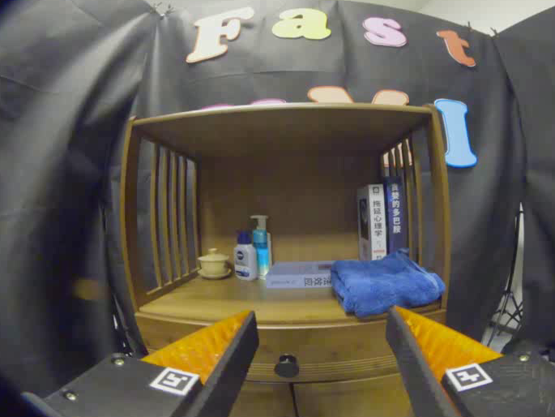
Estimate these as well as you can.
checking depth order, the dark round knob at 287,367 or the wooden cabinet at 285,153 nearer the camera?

the dark round knob

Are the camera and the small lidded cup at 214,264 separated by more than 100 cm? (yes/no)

no

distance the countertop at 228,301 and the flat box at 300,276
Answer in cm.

about 16.9 cm

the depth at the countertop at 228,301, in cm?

about 49.1 cm

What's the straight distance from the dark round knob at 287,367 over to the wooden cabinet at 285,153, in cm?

about 59.4 cm

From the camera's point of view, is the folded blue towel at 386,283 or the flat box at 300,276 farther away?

the flat box

